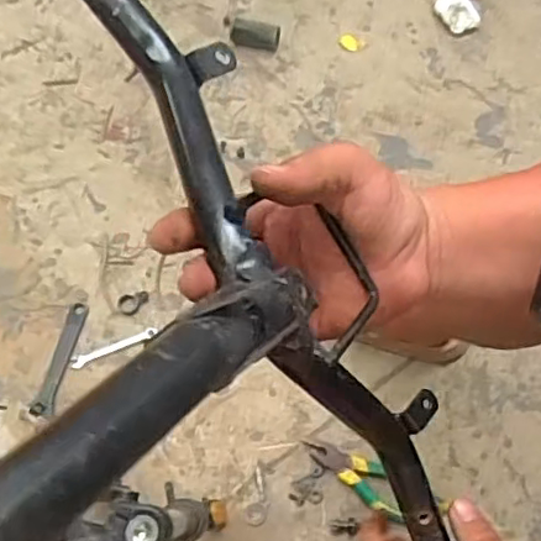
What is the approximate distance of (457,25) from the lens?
113.2 centimetres

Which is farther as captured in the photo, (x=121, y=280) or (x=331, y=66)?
(x=331, y=66)

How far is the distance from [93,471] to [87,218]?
2.865 ft

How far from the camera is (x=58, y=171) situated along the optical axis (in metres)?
1.092

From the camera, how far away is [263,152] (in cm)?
106.8

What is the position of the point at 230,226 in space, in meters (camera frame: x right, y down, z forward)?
(-0.017, -0.019, 0.326)

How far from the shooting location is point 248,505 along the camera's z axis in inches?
34.95

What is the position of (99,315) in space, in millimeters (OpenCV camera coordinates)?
(-227, 63, 1007)

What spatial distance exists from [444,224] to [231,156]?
28.53 inches

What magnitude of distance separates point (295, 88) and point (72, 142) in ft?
1.109

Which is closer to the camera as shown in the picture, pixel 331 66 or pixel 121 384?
pixel 121 384

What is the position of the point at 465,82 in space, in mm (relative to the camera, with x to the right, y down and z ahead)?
(296, -282, 1100)

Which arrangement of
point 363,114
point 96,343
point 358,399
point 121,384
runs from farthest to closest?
1. point 363,114
2. point 96,343
3. point 358,399
4. point 121,384

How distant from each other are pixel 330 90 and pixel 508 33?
29.6 centimetres

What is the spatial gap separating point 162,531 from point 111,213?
59.5 centimetres

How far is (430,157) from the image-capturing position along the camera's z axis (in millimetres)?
1063

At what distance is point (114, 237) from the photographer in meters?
1.051

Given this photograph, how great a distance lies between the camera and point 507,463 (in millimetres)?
877

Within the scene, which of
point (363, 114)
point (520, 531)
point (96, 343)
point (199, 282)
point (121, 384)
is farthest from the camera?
point (363, 114)

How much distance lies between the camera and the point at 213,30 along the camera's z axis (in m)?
1.194

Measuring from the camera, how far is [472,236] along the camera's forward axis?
15.14 inches

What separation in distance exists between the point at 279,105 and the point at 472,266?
2.544 feet

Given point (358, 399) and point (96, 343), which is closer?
point (358, 399)
